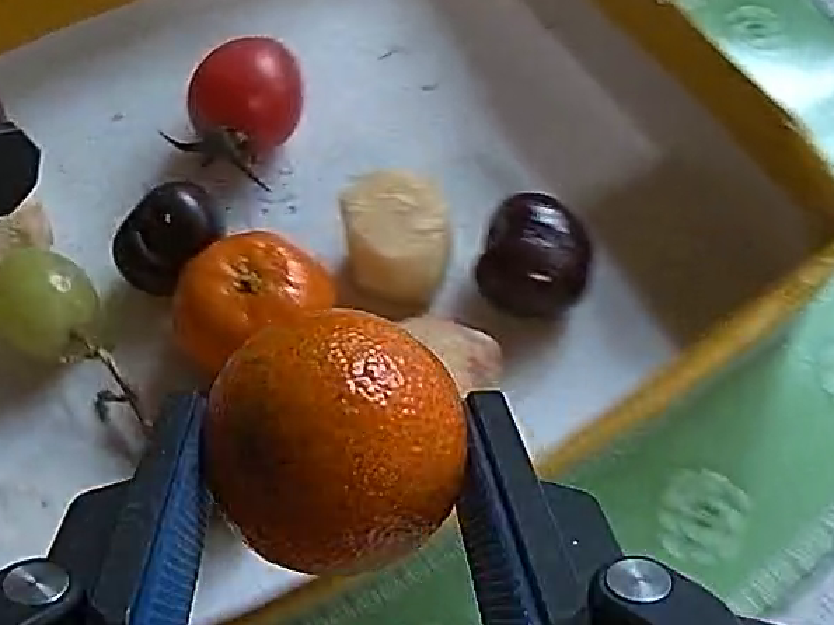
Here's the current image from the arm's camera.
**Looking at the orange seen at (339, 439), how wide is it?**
Probably around 3.4 cm.

